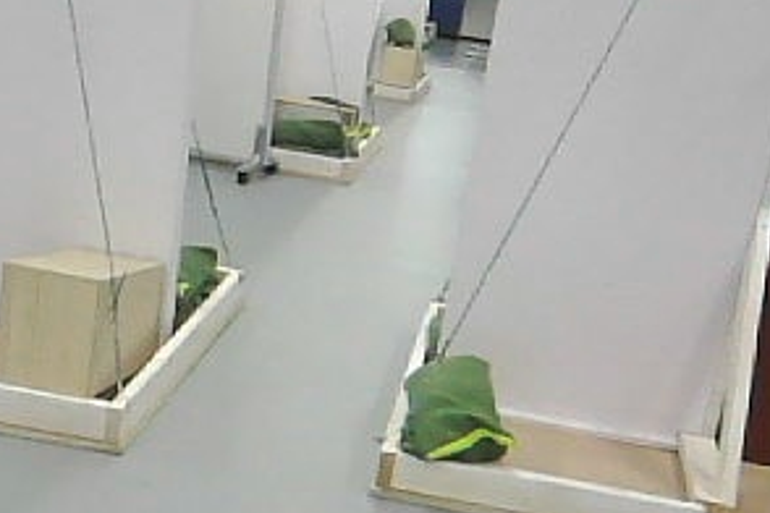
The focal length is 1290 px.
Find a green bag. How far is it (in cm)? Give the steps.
Location: (449, 425)
Edges: (409, 409), (496, 409)
Span in the image = 496 - 409 = 87 px
Actual span ~ 17.5 cm
Depth = focal length * actual span / span in the image = 1290 * 17.5 / 87 = 259.5 cm
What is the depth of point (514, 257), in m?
2.95
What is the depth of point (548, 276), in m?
2.94
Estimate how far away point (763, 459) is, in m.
3.02
